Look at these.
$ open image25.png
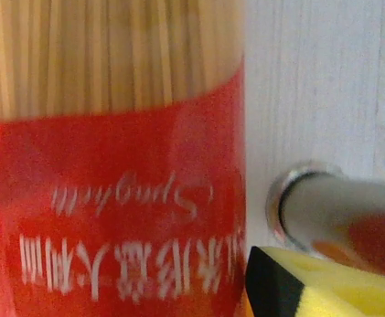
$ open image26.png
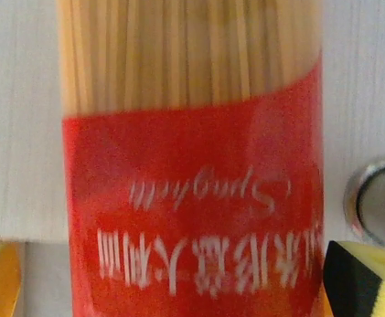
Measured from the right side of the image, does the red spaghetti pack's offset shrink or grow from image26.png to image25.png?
Grow

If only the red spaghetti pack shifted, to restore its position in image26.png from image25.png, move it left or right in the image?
Right

